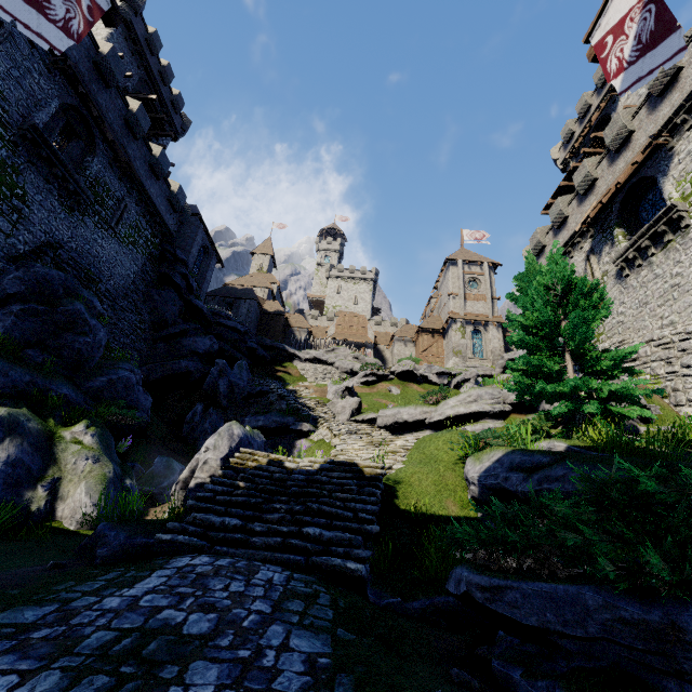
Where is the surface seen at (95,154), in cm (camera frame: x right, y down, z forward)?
(-1432, -1098, 1980)

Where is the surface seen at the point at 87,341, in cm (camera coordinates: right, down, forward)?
(-1124, -21, 1502)

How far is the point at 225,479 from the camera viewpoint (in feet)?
25.6

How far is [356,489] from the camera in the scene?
7.83 meters

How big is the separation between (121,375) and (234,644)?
16101mm

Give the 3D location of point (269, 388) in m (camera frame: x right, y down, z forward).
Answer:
(-4.87, 2.73, 22.11)

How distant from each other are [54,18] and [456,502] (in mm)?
12565

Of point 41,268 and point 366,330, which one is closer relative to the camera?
point 41,268

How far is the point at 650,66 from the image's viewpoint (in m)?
4.98

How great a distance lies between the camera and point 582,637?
3.00 meters

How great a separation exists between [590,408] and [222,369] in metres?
21.9

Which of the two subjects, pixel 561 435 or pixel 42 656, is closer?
pixel 42 656

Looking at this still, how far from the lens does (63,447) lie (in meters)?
10.1

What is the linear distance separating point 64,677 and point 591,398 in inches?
505

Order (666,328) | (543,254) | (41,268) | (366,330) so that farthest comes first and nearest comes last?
(366,330) > (543,254) > (666,328) > (41,268)

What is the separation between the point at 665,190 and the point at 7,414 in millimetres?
27300

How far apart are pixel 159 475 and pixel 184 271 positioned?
1876 cm

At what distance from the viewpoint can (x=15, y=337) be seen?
13031mm

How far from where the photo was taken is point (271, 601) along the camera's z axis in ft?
13.1

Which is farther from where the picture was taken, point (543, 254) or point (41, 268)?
point (543, 254)

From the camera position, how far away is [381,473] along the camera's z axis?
8.67 metres

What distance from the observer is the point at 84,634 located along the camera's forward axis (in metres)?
3.03

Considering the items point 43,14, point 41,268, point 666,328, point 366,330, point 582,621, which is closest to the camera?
point 582,621
